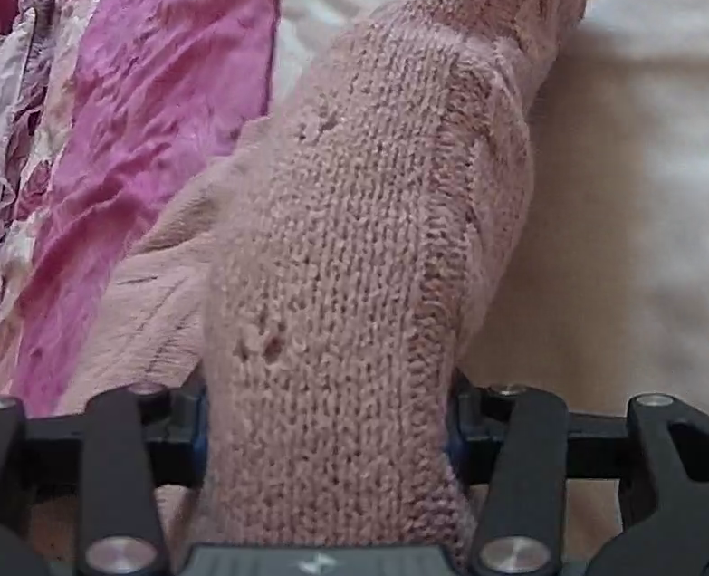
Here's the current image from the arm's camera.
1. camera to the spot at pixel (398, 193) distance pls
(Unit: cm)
Roughly 11.2 cm.
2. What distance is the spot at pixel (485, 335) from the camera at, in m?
Roughly 0.211 m.
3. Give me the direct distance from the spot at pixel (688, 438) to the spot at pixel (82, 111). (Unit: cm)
Roughly 78.7 cm.
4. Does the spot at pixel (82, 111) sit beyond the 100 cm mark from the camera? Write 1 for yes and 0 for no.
0
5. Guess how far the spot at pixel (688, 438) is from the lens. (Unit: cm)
Roughly 8.4 cm.
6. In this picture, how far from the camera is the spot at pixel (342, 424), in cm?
Roughly 9.4 cm.
